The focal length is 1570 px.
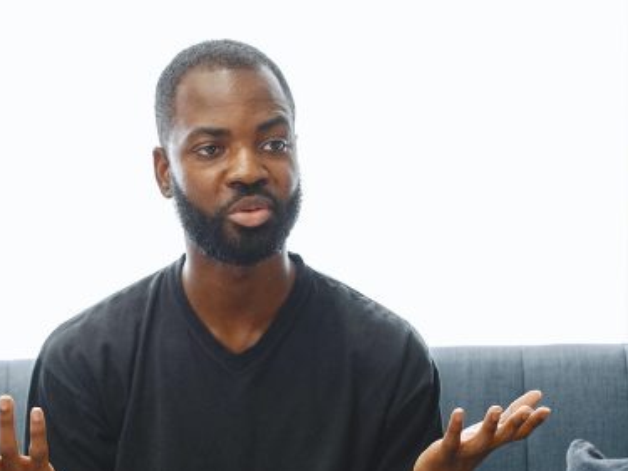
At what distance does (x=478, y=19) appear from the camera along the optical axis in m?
2.87

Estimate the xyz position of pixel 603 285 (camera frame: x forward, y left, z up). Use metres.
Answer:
(2.78, -0.51, -0.09)

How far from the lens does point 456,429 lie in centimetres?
189

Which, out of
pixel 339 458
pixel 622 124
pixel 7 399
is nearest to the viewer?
pixel 7 399

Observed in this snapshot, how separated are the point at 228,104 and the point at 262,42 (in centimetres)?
79

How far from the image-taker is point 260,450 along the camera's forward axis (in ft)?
7.01

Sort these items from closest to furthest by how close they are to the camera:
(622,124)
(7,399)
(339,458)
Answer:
1. (7,399)
2. (339,458)
3. (622,124)

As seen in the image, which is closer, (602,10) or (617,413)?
(617,413)

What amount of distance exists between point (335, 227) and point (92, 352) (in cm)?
78

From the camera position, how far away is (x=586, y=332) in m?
2.79

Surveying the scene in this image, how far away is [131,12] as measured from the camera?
2961mm

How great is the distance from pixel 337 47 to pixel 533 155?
1.33 feet

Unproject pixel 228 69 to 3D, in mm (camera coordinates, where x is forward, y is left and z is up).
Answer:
(2176, 118, 227)

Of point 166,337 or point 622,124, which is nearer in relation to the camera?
point 166,337

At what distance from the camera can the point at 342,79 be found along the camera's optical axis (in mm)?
2882

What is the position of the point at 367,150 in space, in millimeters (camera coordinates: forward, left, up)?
(2859, -96, 154)

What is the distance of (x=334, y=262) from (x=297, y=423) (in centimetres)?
73

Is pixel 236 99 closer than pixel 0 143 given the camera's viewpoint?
Yes

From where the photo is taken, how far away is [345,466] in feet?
6.99

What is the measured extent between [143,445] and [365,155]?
2.96 ft

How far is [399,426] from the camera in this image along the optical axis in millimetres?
2156

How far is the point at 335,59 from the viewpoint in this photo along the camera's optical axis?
2889 mm

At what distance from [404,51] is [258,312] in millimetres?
822
